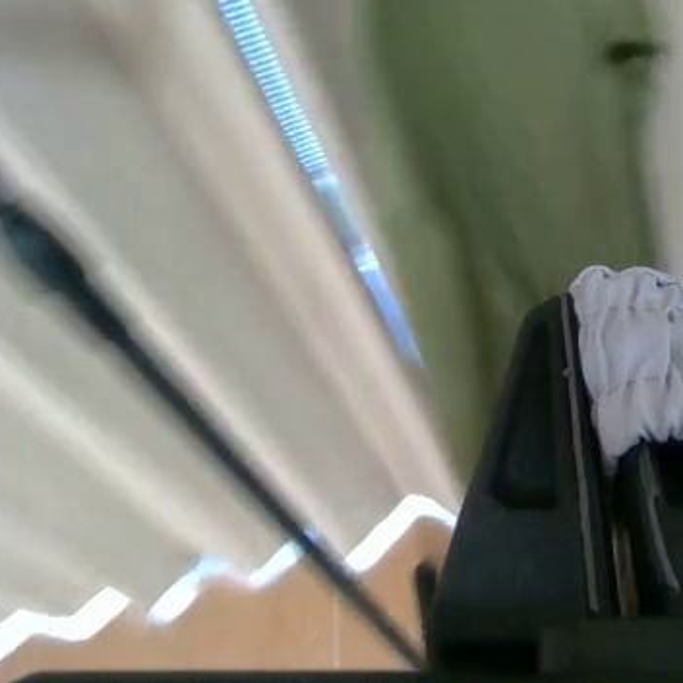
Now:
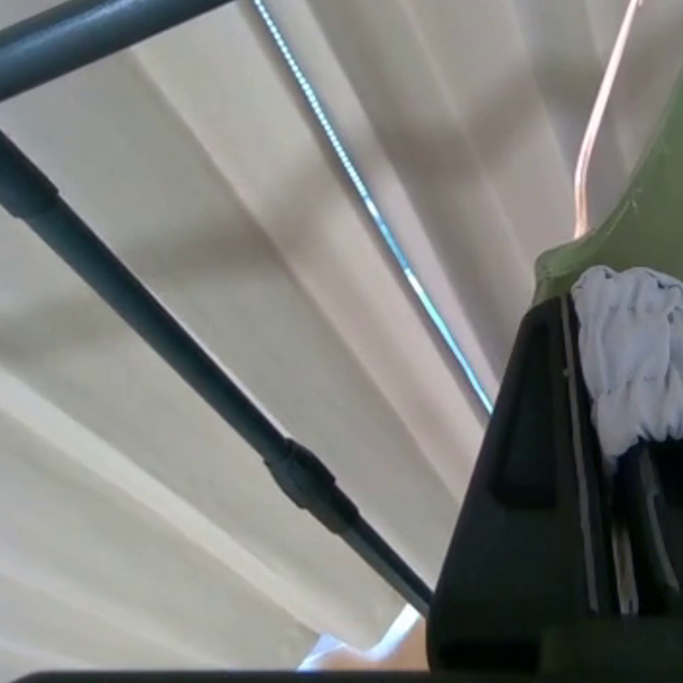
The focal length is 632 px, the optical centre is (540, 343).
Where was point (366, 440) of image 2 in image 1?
[236, 317]
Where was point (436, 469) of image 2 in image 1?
[326, 371]
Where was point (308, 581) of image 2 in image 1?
[173, 483]
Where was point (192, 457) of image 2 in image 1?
[18, 304]
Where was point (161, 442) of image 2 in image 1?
out of view
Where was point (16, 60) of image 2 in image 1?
out of view
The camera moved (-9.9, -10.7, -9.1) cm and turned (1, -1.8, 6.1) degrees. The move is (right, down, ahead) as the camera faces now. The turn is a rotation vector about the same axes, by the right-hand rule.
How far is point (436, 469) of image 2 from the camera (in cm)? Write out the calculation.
Same point in image 1: (326, 371)
Lens distortion: small
Without the rotation = (326, 371) rotated by (-1, 1.8, -6.1) degrees = (352, 403)
Disparity in x = 352 - 436 = -84 px
Pixels from centre = 352 - 540 = -188 px
Depth = (focal length * move right - pixels from centre * move ahead) / disparity = (632 * (-9.9) - (-188) * (-9.1)) / (-84) = (-6256.8 - 1710.8) / (-84) = -7967.6 / (-84) = 94.9 cm
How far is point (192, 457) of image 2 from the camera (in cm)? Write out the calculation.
Same point in image 1: (18, 304)
Lens distortion: too large to triangulate
Estimated depth ≈ 73.3 cm
